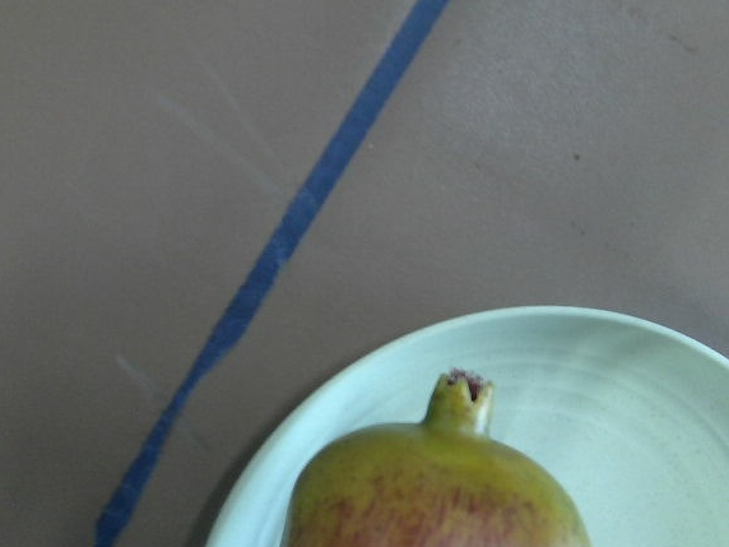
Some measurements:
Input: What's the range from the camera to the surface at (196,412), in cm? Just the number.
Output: 21.1
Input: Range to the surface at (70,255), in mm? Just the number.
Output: 208
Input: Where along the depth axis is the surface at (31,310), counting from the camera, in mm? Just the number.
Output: 207
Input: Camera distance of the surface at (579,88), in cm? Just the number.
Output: 22.0
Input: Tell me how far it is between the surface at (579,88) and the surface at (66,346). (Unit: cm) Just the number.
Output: 20.8
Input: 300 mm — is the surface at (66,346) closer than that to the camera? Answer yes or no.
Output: Yes
